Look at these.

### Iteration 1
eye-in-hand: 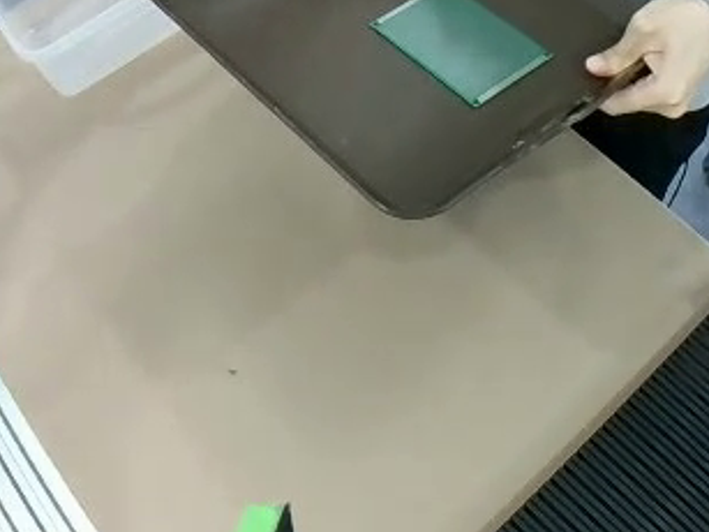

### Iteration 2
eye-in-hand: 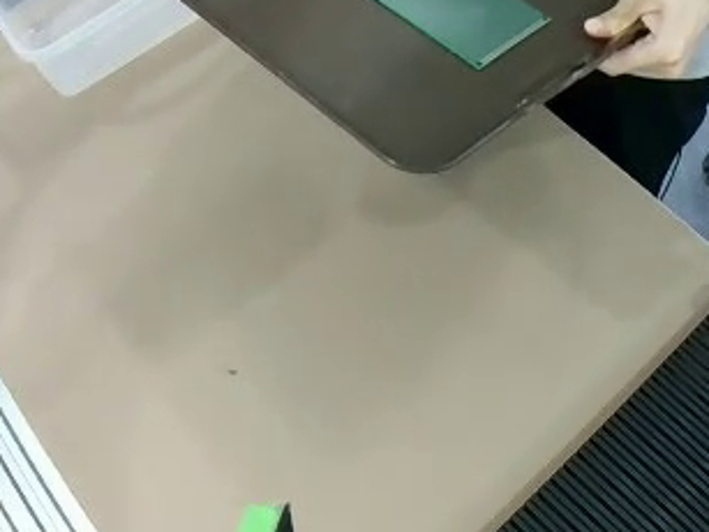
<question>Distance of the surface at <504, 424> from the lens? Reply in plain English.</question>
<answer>Approximately 68.7 cm.</answer>
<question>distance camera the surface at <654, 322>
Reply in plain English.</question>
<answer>Roughly 70.9 cm.</answer>
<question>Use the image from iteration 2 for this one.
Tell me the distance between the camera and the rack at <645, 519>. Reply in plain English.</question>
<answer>About 61.4 cm from the camera.</answer>
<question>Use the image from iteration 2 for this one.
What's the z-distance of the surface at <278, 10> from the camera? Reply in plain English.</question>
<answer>Maybe 65.3 cm.</answer>
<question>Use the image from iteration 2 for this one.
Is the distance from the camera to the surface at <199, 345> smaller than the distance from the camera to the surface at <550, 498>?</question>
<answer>No.</answer>
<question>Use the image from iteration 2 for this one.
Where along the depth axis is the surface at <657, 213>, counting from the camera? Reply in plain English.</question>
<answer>Estimated at 75.9 cm.</answer>
